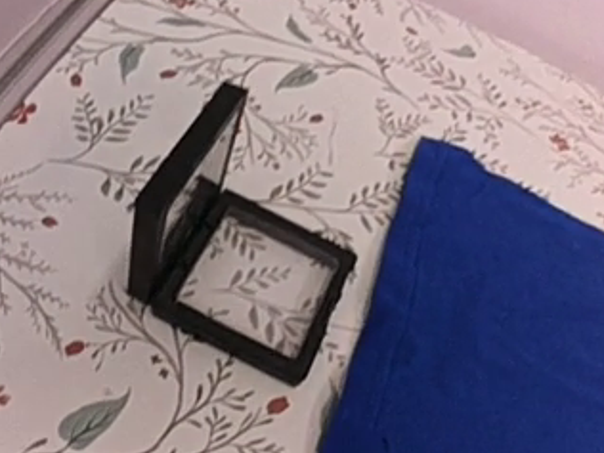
[INFO] point x=345, y=14 z distance from camera: 42.0 centimetres
[INFO] nearest pick (point x=0, y=27, point x=163, y=387): point x=163, y=387
[INFO] closest to lens, point x=155, y=255 or point x=522, y=232: point x=155, y=255
[INFO] point x=92, y=46 camera distance: 34.2 centimetres
[INFO] sensor-to-point x=499, y=174 distance: 36.8 centimetres
[INFO] point-to-point distance point x=499, y=174–point x=163, y=387: 22.8 centimetres
[INFO] range point x=155, y=255 to point x=345, y=14: 24.9 centimetres
